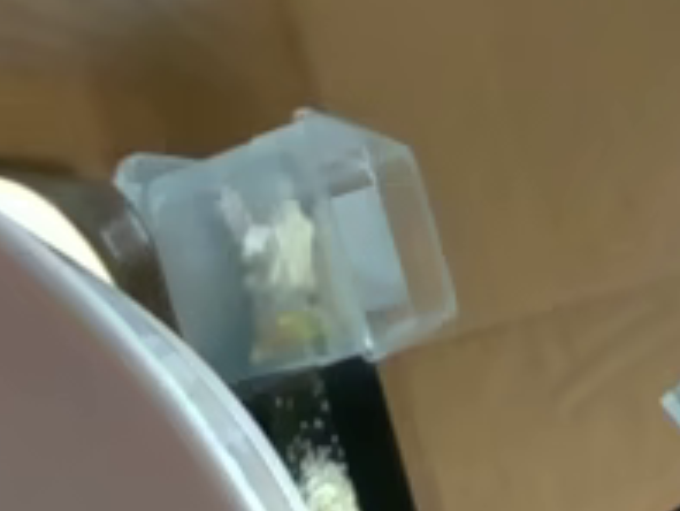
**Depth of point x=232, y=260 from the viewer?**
~62.9 cm

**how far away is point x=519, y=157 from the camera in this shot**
~107.2 cm

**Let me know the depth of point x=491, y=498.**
~111.2 cm

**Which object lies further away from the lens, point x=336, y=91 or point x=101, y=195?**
point x=336, y=91

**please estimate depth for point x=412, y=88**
~108.8 cm

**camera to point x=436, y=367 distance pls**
~110.9 cm

